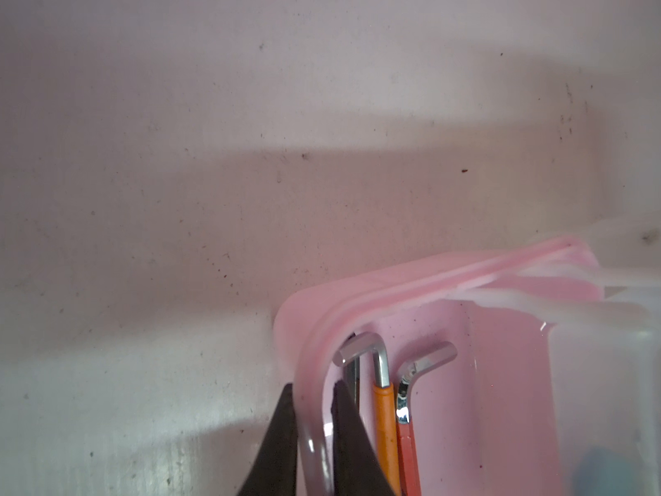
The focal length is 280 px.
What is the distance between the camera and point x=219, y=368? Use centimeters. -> ~13.3 cm
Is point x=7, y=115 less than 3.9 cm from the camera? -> no
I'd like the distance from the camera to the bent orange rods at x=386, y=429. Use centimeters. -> ~16.4 cm
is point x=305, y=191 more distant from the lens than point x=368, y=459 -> yes
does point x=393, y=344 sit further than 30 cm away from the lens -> no
